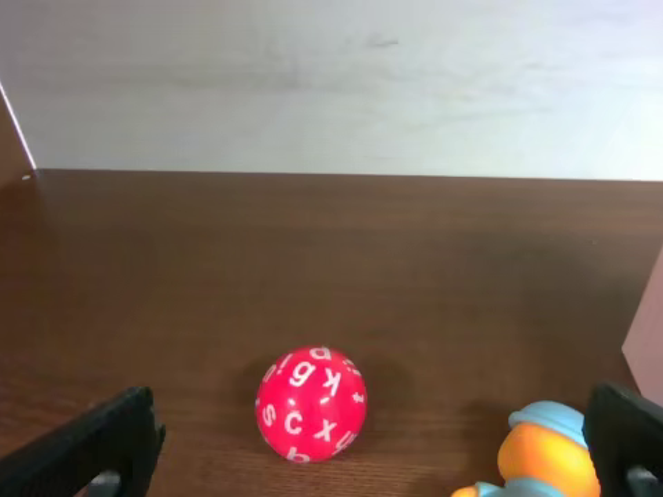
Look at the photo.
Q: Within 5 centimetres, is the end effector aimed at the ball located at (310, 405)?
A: nope
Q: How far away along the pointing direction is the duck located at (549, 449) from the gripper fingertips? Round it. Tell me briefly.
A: Approx. 9 centimetres.
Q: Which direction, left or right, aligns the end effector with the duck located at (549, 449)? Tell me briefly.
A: Right!
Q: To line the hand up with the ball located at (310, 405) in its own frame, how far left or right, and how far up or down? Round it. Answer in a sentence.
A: Shift 4 centimetres left and 11 centimetres down.
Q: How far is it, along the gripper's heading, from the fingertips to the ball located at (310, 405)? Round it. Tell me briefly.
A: Approximately 11 centimetres.
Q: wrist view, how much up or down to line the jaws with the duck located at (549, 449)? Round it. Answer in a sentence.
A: Moving 11 centimetres down aligns it.
